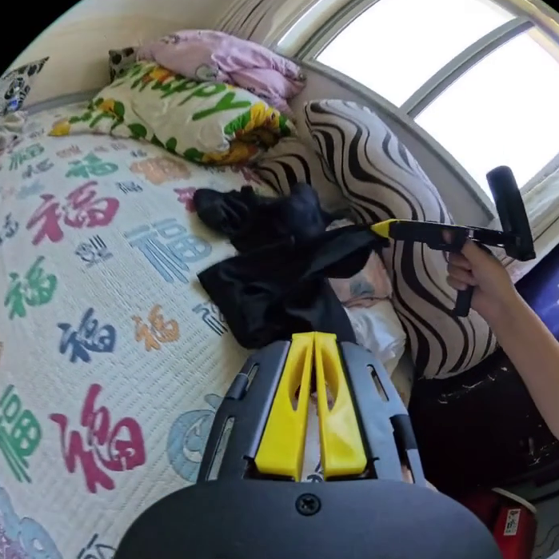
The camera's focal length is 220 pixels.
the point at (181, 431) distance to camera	24.6 cm.
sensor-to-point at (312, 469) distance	27.5 cm.
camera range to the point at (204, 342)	35.7 cm.
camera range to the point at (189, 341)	34.5 cm.
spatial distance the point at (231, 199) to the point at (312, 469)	63.1 cm.
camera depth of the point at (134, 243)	41.5 cm.
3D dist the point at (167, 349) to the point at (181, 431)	12.4 cm.
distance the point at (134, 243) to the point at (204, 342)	25.5 cm.
